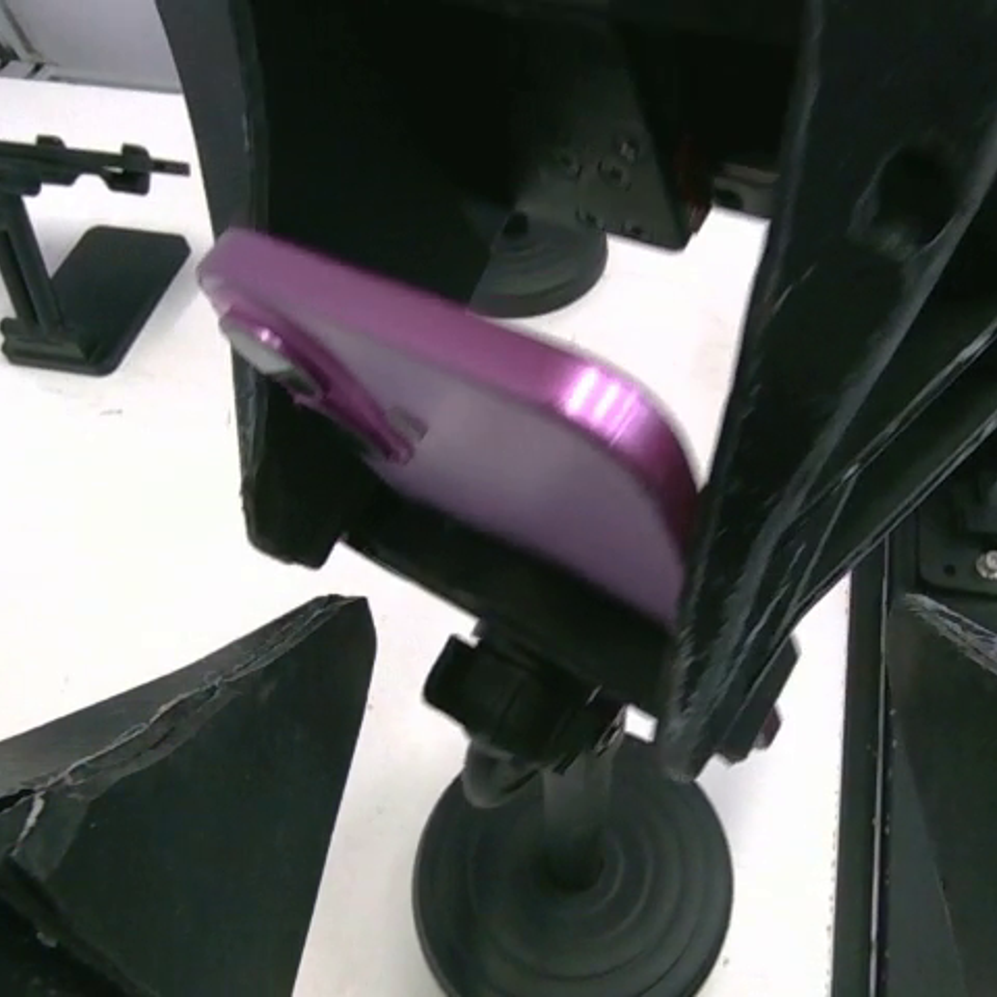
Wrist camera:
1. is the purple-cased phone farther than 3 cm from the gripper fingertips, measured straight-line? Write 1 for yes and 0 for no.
1
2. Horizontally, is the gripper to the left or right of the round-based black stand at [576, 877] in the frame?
right
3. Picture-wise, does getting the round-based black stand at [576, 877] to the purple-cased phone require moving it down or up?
up
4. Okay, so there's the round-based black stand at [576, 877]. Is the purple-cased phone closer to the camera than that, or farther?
closer
